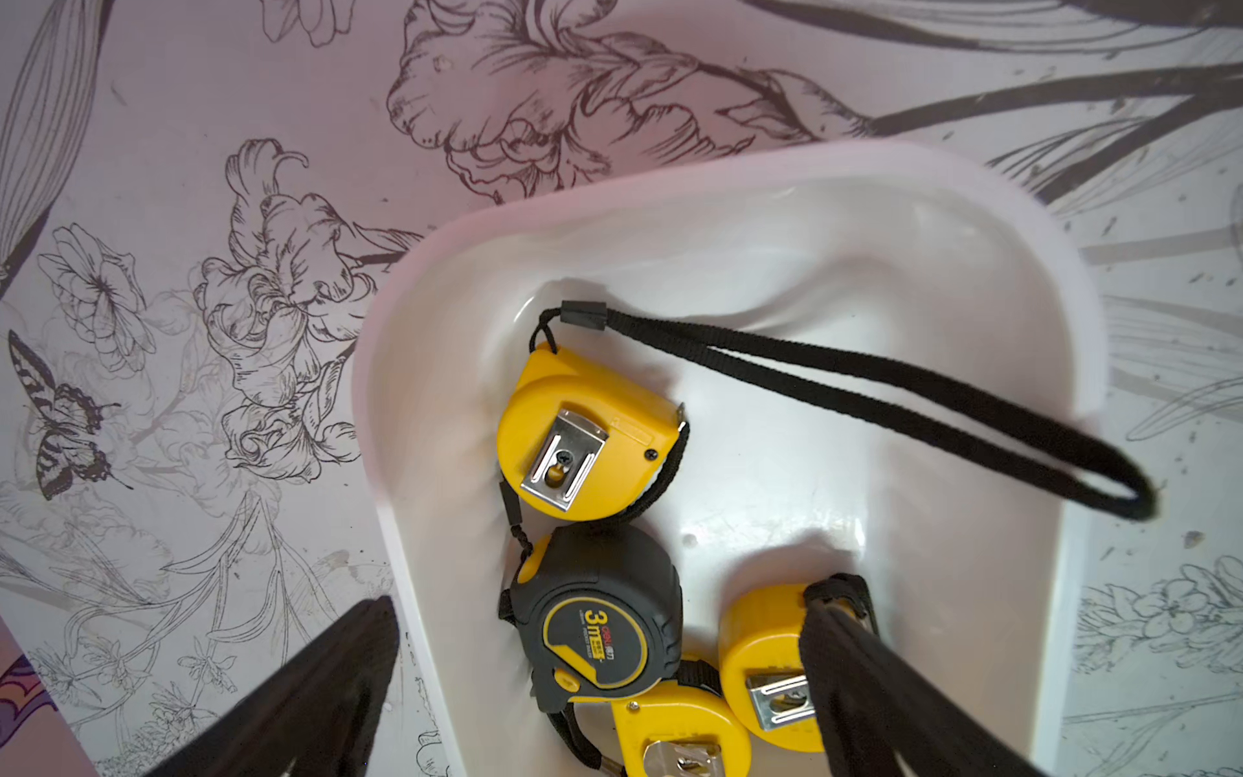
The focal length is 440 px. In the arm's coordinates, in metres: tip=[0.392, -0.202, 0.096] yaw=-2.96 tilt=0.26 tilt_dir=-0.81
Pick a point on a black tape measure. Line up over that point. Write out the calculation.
Black tape measure: at (598, 625)
Spot straight below the gripper: (632, 495)
Offset right in the picture ≈ -0.010 m
Offset up in the picture ≈ -0.045 m
Picture right, in the arm's axes = (cos(yaw), sin(yaw)) = (cos(-2.96), sin(-2.96)) = (-0.984, -0.181)
Picture up, in the arm's axes = (-sin(yaw), cos(yaw)) = (0.181, -0.984)
Move = offset right × picture right + offset up × picture up = -0.010 × (-0.984, -0.181) + (-0.045) × (0.181, -0.984) = (0.002, 0.046) m
New position = tip + move = (0.392, -0.202) + (0.002, 0.046) = (0.394, -0.156) m
Length of the move = √(0.002² + 0.046²) = 0.046 m
Lined up before moving (within 0.02 m)? 0.046 ≥ 0.02, so no
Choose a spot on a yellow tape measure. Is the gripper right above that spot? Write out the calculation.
Yellow tape measure: at (586, 438)
Spot straight below the gripper: (632, 495)
Offset right in the picture ≈ -0.015 m
Offset up in the picture ≈ 0.020 m
Picture right, in the arm's axes = (cos(yaw), sin(yaw)) = (cos(-2.96), sin(-2.96)) = (-0.984, -0.181)
Picture up, in the arm's axes = (-sin(yaw), cos(yaw)) = (0.181, -0.984)
Move = offset right × picture right + offset up × picture up = -0.015 × (-0.984, -0.181) + 0.020 × (0.181, -0.984) = (0.018, -0.017) m
New position = tip + move = (0.392, -0.202) + (0.018, -0.017) = (0.410, -0.219) m
Length of the move = √(0.018² + (-0.017)²) = 0.025 m
Lined up (within 0.02 m)? 0.025 ≥ 0.02, so no
